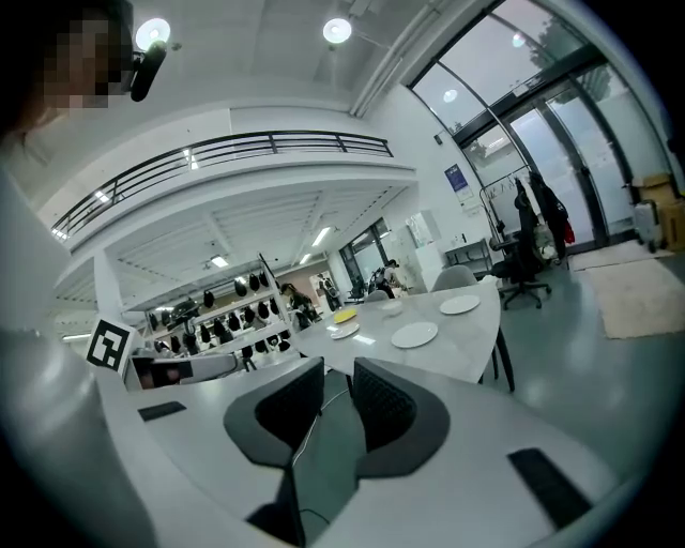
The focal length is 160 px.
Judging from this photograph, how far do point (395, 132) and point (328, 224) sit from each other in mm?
2891

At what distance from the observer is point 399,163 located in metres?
2.683

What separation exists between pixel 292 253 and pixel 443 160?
14.749 ft

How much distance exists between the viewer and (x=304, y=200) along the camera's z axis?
9.200 feet

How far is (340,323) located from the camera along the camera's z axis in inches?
39.03

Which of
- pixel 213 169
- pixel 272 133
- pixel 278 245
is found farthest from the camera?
pixel 278 245

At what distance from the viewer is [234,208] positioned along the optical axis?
2.105m

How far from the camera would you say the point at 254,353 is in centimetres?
205.5

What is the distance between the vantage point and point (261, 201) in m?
2.285

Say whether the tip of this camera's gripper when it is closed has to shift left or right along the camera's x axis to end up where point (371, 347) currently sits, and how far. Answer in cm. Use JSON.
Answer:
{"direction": "right", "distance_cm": 12.4}

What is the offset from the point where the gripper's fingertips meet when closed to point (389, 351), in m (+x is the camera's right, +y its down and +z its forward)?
(0.162, 0.172, 0.354)

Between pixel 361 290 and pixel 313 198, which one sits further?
pixel 361 290

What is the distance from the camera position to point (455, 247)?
2614mm

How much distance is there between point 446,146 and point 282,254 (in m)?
4.872

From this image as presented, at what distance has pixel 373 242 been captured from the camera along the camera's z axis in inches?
195.39

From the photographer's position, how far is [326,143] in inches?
96.06

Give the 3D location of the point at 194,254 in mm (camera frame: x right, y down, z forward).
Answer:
(-2923, -497, 2612)

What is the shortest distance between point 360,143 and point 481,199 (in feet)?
8.436

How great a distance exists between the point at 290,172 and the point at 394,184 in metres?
2.066

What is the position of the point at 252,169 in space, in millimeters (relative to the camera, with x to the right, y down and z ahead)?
(-1052, -1328, 1608)

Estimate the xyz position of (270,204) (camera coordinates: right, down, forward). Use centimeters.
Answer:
(-115.3, -124.5, 247.0)

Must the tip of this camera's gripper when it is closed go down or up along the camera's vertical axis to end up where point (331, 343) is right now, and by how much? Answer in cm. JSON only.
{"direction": "down", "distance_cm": 25.2}

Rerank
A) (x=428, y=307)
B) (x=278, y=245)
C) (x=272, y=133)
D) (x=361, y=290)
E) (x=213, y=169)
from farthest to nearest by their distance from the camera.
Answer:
1. (x=361, y=290)
2. (x=278, y=245)
3. (x=272, y=133)
4. (x=213, y=169)
5. (x=428, y=307)

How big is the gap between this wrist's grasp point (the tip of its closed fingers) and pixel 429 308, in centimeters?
66.7

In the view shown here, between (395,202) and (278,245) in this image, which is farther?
(278,245)

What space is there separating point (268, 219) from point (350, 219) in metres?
2.645

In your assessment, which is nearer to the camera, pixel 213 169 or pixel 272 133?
pixel 213 169
